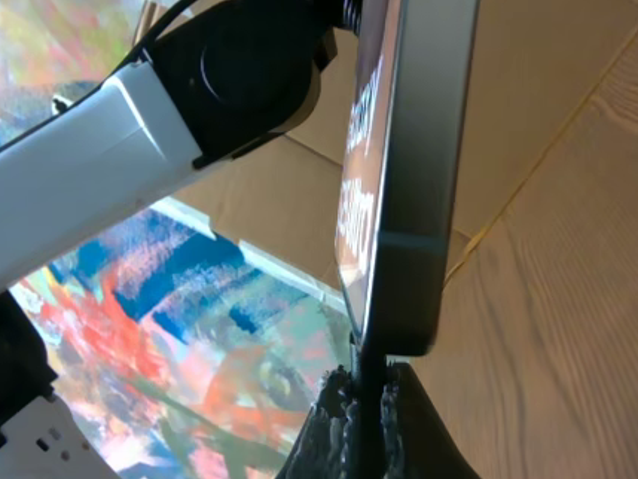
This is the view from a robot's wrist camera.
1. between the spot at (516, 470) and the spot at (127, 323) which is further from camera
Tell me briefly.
The spot at (127, 323) is further.
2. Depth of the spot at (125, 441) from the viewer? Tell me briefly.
44.0 inches from the camera.
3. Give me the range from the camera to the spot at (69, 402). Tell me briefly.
It's about 43.6 inches away.
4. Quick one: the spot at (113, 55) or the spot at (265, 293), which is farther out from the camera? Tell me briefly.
The spot at (265, 293), by depth.
